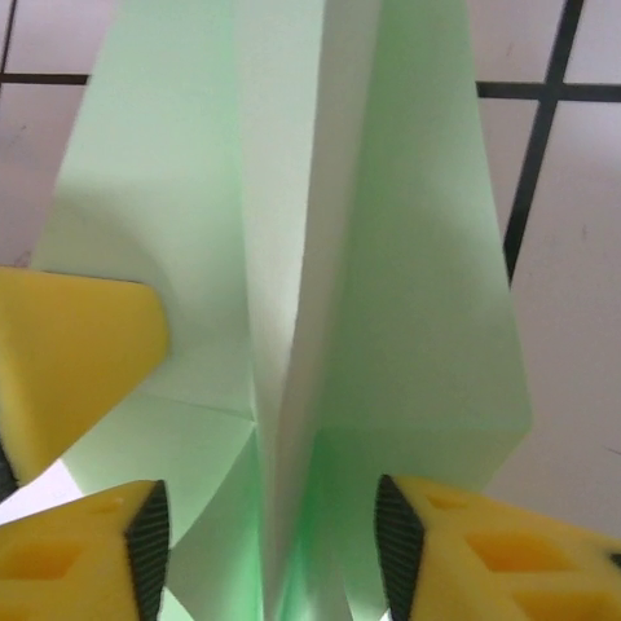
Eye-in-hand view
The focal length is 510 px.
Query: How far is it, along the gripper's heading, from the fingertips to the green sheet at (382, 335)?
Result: Approximately 1.0 inches.
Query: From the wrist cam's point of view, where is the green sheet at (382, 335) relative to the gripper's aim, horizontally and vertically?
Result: Shift 0.9 inches right and 0.9 inches up.
